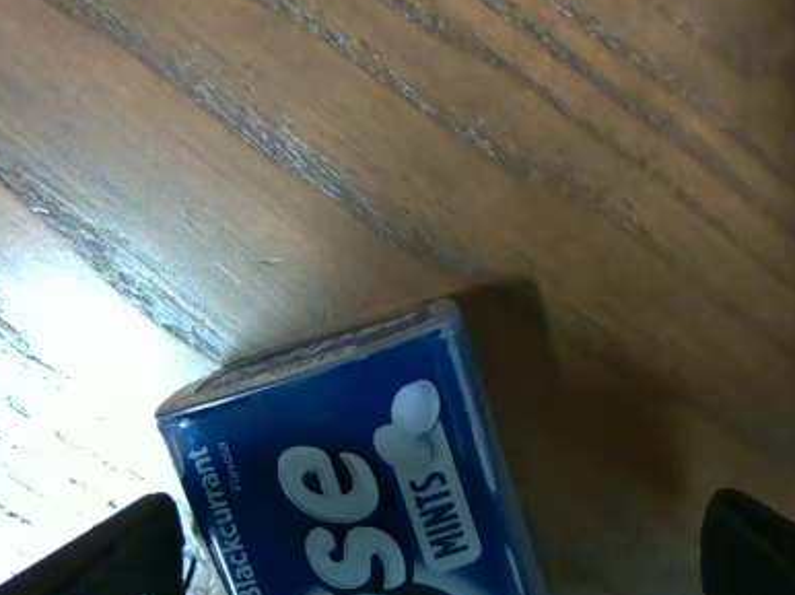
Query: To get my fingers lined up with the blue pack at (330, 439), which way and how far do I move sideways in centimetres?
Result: Left: 1.2 cm.
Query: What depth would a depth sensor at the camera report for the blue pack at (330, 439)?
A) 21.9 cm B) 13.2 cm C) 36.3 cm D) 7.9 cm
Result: D
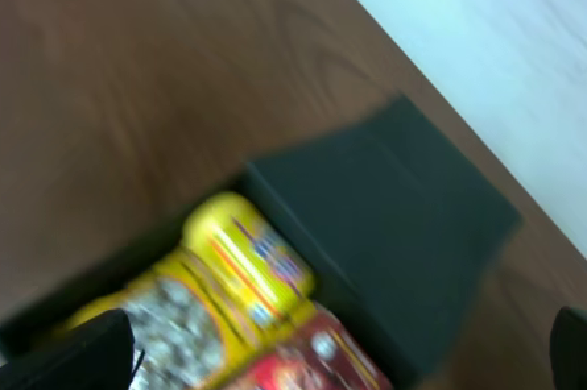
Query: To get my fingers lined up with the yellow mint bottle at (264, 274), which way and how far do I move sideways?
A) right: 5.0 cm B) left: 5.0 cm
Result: B
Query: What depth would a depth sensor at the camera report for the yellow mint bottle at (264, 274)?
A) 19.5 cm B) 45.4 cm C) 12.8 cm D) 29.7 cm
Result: D
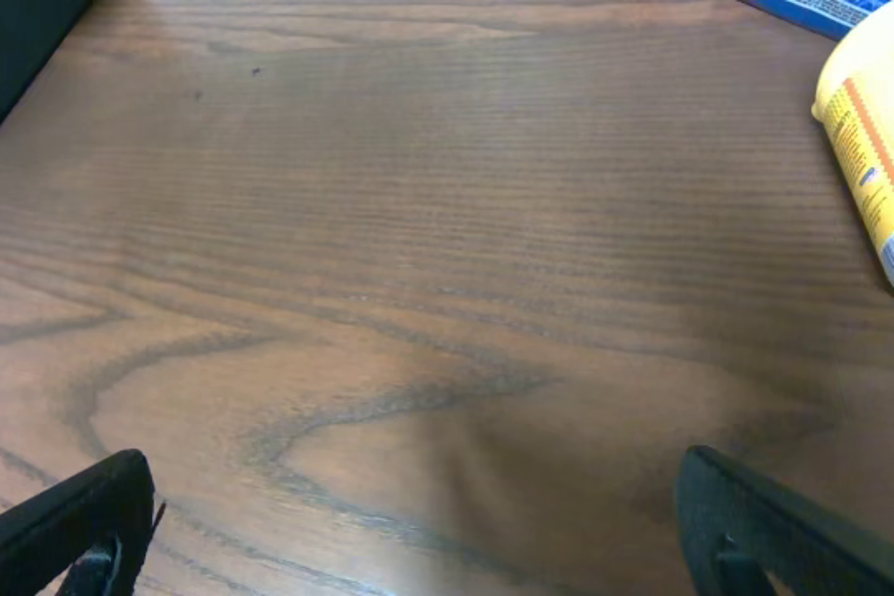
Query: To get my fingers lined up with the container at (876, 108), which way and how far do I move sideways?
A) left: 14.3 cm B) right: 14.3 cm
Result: B
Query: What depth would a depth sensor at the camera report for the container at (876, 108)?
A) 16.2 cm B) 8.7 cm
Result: A
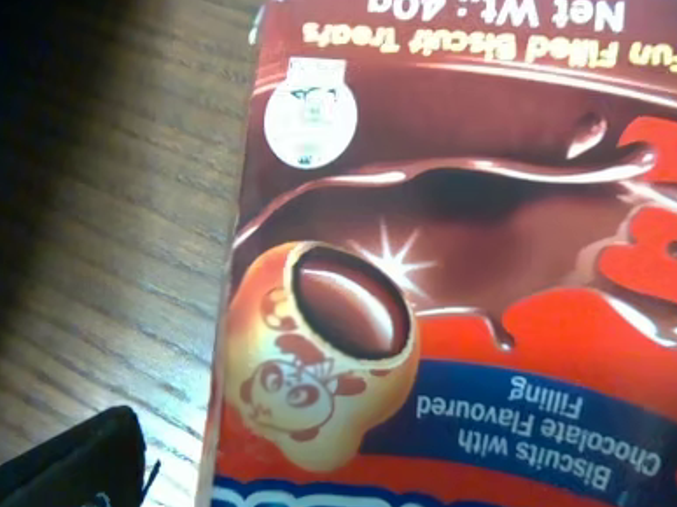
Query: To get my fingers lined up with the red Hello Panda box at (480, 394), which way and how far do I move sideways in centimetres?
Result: Right: 0.8 cm.
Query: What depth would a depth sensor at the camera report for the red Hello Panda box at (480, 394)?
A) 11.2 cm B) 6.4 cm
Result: B
